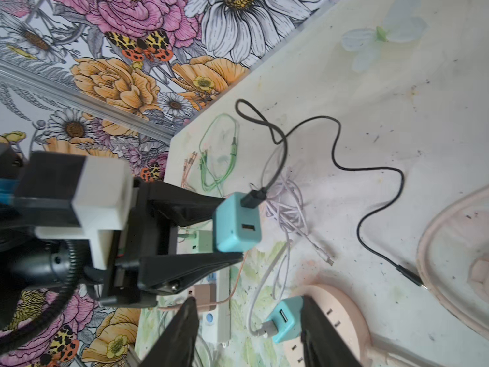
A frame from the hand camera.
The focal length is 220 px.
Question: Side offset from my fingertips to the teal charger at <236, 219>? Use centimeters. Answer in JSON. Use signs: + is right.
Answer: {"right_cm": -0.8}

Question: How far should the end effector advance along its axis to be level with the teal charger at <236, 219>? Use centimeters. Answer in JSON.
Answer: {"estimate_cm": 7.8}

